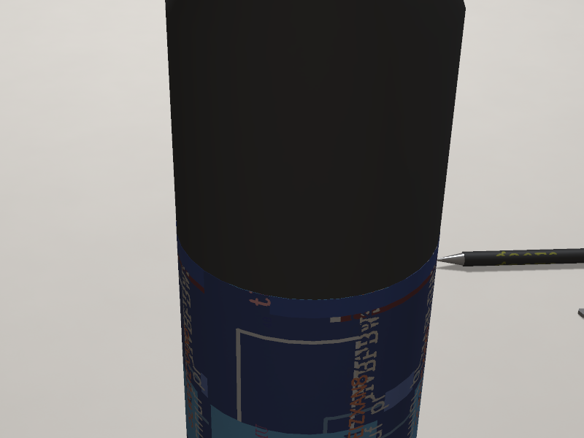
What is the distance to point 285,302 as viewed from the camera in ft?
0.983

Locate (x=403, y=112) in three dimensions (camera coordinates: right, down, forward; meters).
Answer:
(0.030, -0.029, 0.273)

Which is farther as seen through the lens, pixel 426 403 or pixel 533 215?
pixel 533 215

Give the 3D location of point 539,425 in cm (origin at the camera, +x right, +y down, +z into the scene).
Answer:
(11.8, 9.8, 47.6)

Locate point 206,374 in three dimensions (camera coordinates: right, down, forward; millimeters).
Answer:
(-29, 52, 333)

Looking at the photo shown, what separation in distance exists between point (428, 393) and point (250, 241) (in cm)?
23.1

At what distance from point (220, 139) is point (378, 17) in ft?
0.182

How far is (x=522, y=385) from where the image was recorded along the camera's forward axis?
0.500m

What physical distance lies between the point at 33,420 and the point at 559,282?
0.301 metres

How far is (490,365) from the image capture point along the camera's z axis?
513 millimetres

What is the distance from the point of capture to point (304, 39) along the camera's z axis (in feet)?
0.843

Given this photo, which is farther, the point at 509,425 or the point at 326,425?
the point at 509,425

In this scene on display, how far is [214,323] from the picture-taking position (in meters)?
0.317

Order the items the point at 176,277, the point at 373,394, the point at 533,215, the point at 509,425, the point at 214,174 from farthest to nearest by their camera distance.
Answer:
the point at 533,215, the point at 176,277, the point at 509,425, the point at 373,394, the point at 214,174

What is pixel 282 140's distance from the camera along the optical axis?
0.271 metres

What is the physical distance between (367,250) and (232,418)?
8.2cm

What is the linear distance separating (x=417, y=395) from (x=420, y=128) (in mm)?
114

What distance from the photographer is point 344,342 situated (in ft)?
1.013

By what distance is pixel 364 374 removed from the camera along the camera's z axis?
12.56 inches

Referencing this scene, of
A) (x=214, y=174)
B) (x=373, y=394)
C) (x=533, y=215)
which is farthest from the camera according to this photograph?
(x=533, y=215)

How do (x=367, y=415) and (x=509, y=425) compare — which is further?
(x=509, y=425)

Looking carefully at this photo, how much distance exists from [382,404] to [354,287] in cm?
5.4

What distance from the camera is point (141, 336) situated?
52.8cm
